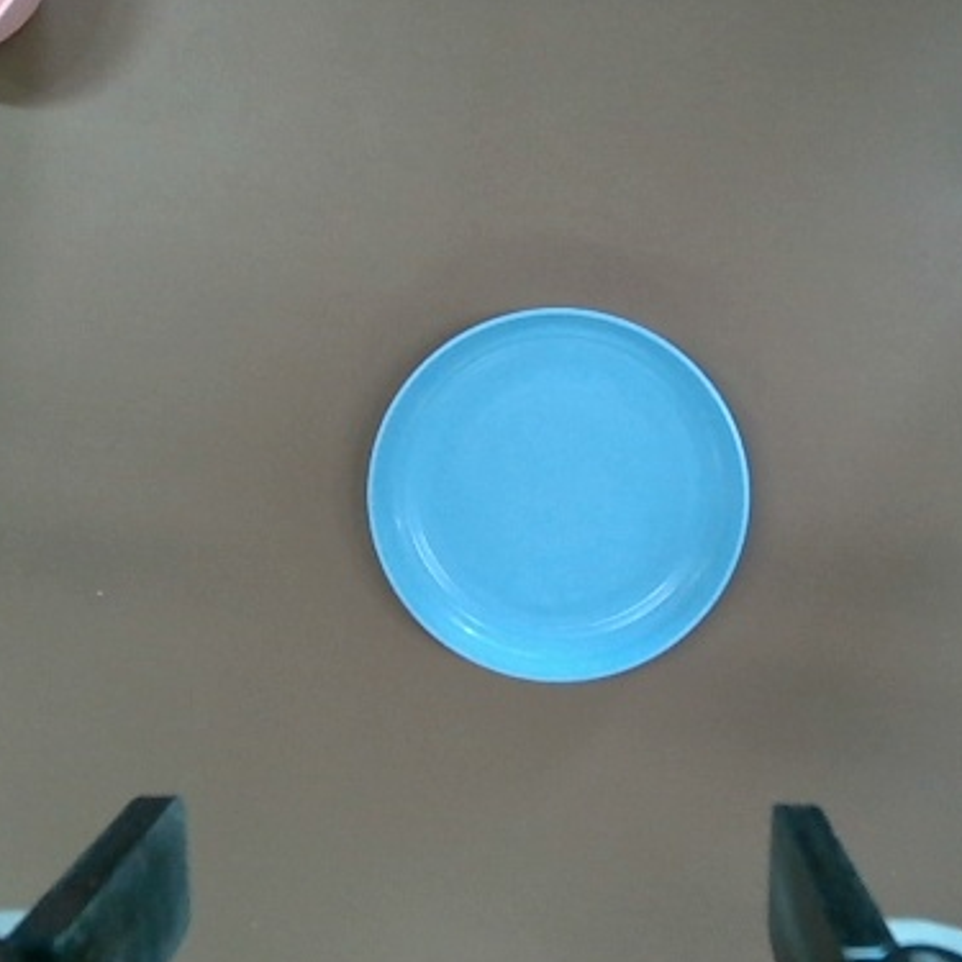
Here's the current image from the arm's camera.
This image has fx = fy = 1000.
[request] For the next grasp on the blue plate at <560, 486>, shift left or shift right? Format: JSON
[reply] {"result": "right"}
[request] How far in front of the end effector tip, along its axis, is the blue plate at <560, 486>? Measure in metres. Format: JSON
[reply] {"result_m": 0.375}
